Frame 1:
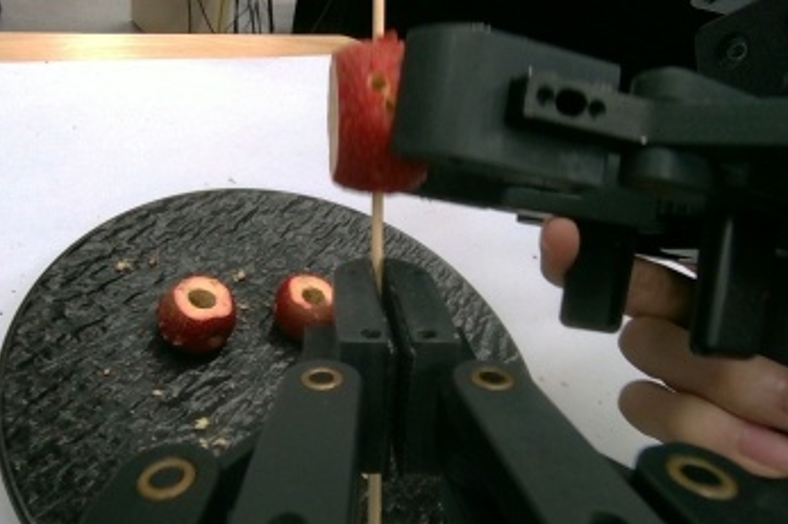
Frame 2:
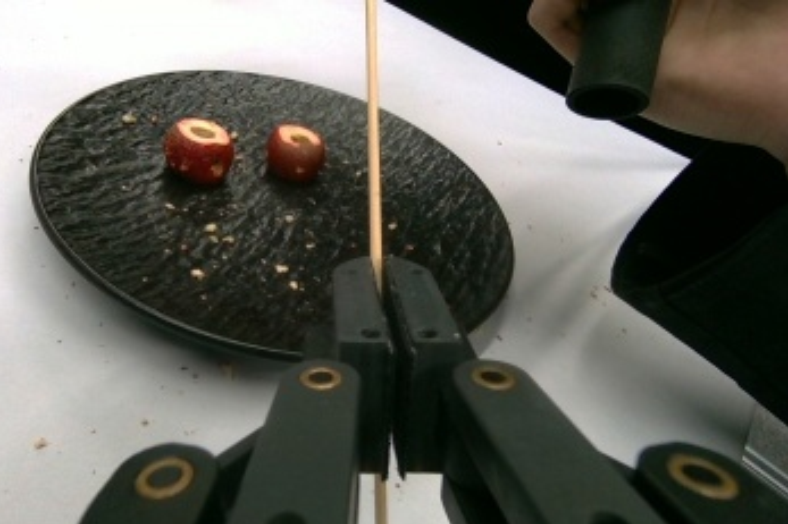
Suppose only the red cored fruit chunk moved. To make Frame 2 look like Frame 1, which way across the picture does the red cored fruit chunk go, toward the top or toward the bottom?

Toward the bottom

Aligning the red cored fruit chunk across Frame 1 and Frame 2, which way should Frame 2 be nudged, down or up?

Down

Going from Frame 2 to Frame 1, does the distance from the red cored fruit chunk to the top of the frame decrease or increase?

Increase

